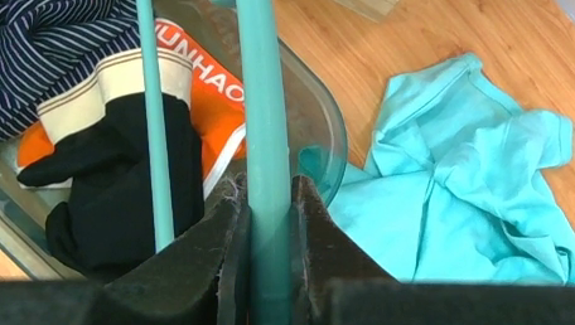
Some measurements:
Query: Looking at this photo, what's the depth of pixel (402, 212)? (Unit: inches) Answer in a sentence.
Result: The camera is 19.1 inches from pixel (402, 212).
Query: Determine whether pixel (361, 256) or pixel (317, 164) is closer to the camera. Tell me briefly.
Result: Pixel (361, 256), by the look of it.
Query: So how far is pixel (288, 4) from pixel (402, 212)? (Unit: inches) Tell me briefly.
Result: Looks like 9.2 inches.
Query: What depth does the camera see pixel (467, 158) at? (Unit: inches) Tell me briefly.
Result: 19.4 inches, roughly.
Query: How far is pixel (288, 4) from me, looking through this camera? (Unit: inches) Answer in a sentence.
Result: I'd estimate 21.2 inches.
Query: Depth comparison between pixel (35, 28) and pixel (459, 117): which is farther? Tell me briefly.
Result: Pixel (459, 117), by depth.
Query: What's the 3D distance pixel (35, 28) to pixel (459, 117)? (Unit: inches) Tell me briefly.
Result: Somewhere around 15.4 inches.
